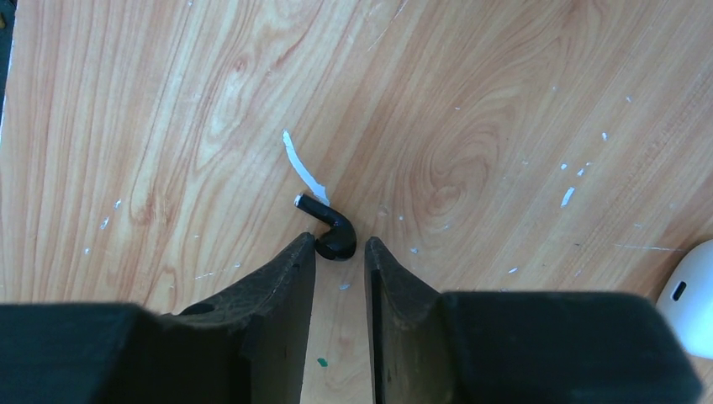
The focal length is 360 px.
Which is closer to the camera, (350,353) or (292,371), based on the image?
(292,371)

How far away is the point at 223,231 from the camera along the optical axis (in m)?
0.150

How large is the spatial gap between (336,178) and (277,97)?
3.8cm

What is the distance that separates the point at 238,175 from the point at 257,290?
66 millimetres

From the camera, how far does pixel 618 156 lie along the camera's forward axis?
14.1cm

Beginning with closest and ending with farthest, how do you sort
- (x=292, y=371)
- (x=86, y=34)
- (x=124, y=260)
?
(x=292, y=371) < (x=86, y=34) < (x=124, y=260)

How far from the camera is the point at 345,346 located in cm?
17.1

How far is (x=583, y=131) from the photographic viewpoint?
13.8 cm

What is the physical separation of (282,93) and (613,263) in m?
0.158

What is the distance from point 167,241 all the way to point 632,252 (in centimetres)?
20.0

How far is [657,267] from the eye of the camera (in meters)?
0.158

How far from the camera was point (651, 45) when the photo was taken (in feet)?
0.418

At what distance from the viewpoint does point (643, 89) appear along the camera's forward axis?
133 mm

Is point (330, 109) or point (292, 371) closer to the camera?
point (292, 371)

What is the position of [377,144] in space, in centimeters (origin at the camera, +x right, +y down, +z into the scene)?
(0.9, -2.1, 13.9)

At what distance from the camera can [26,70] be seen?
0.128 m

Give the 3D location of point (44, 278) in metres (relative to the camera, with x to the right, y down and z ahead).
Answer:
(-0.135, 0.034, 0.157)

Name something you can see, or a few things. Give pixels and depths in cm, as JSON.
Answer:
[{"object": "table", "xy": [504, 126], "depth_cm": 13.7}, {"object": "white case", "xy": [691, 307], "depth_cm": 14.4}]
